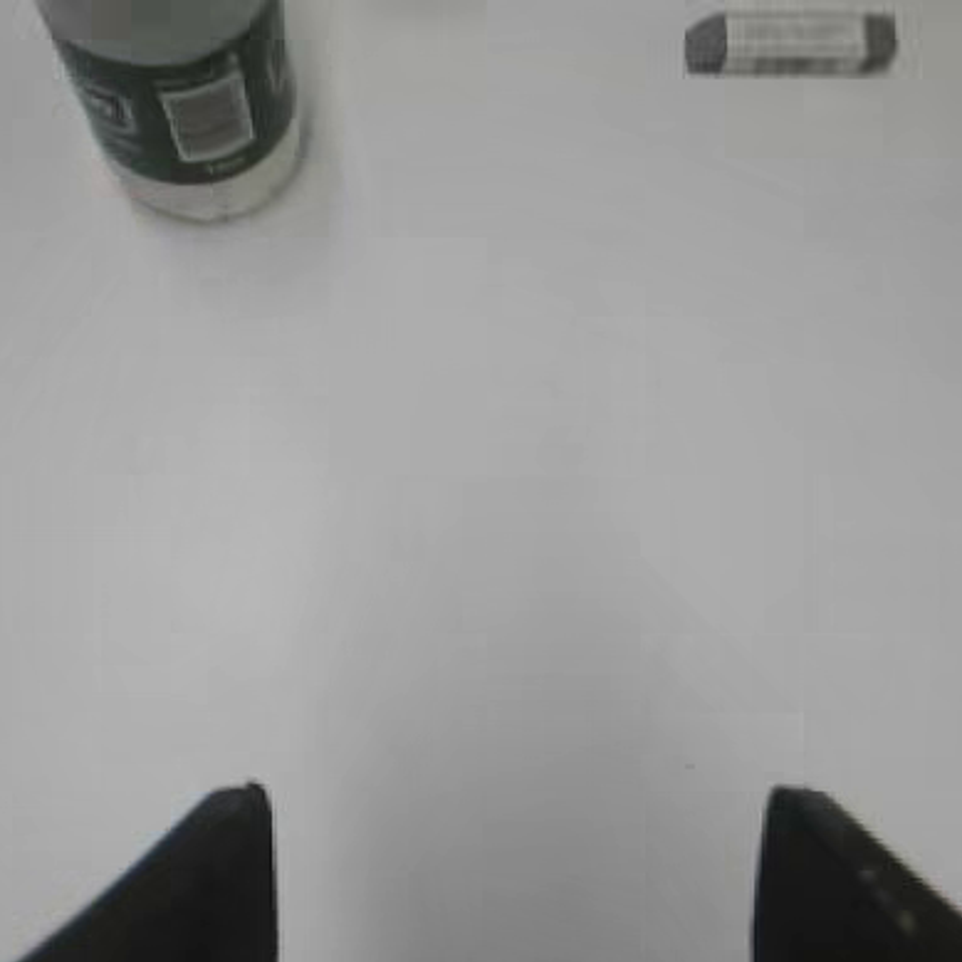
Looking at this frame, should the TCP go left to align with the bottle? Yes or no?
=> yes
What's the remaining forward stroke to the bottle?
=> roughly 218 millimetres
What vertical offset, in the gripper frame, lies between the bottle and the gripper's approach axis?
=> 76 millimetres up
